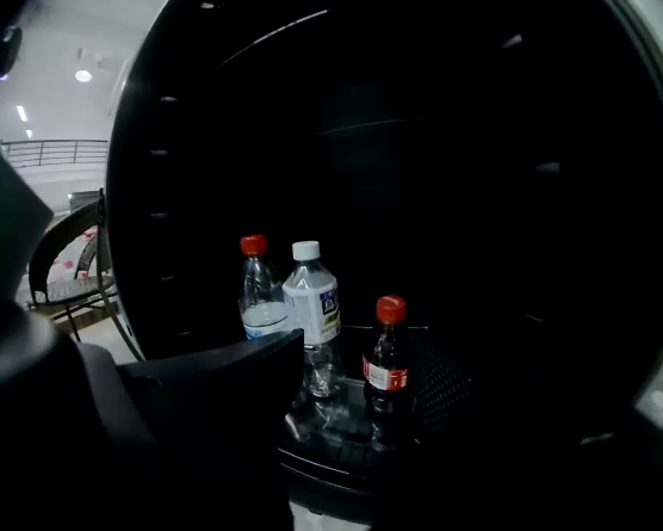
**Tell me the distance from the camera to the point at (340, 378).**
26.4cm.

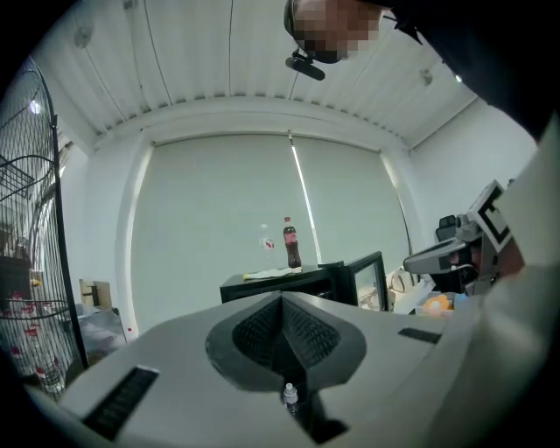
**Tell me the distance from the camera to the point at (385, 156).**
195.3cm.

